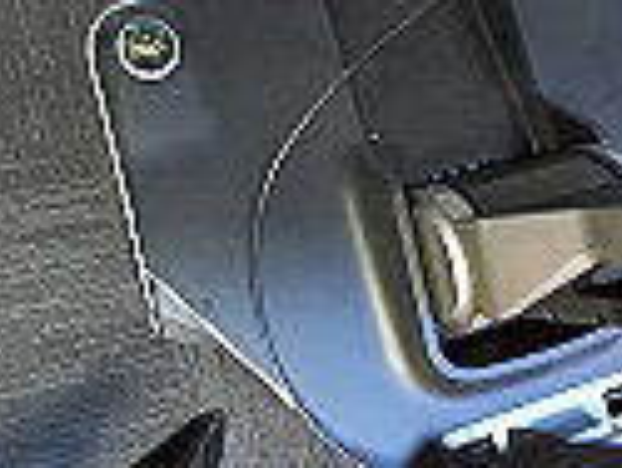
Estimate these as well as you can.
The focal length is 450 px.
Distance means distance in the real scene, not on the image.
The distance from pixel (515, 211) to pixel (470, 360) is 173 mm.
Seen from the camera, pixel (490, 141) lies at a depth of 483 mm.
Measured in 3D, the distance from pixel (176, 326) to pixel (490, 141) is 368 mm.
